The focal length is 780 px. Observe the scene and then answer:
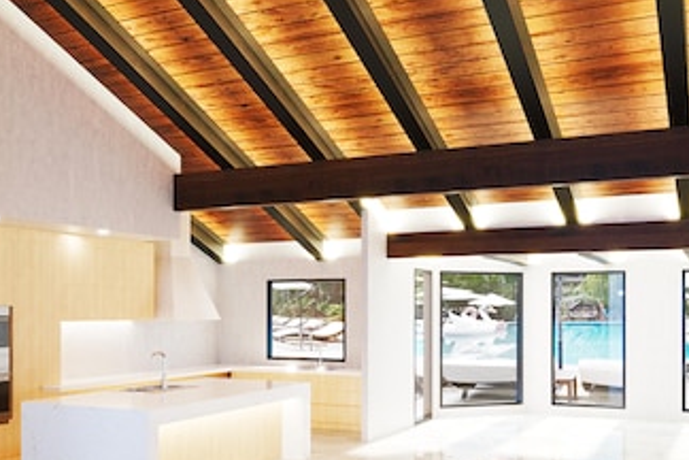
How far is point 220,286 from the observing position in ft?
36.7

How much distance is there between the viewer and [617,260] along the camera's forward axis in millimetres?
11119

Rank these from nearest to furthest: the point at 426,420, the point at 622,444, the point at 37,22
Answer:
the point at 37,22
the point at 622,444
the point at 426,420

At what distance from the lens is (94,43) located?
21.3 feet

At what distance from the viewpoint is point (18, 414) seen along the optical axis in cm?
722

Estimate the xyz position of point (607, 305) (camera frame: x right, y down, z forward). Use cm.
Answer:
(400, 115, 1164)

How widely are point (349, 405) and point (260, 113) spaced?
4.04 m

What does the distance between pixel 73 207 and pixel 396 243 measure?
394 centimetres

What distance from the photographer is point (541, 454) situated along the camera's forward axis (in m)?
8.01

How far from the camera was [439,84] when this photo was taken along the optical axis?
20.9 feet

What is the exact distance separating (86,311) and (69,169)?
5.51ft

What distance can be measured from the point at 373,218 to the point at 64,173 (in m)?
3.53

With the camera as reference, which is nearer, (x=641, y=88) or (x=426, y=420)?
(x=641, y=88)

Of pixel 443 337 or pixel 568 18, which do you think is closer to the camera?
pixel 568 18

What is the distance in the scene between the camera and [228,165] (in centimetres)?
790

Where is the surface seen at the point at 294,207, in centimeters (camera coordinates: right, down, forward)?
(-57, -24, 915)

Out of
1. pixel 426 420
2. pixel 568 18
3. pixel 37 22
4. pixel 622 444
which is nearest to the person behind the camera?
pixel 568 18

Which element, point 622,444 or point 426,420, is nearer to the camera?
point 622,444

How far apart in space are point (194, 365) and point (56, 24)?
5.20m

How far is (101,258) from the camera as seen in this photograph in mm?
8085

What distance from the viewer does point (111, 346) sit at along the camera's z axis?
8.78 m

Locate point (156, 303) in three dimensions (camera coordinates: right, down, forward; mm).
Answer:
(-2090, 831, 8721)

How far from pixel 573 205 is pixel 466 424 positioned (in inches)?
142
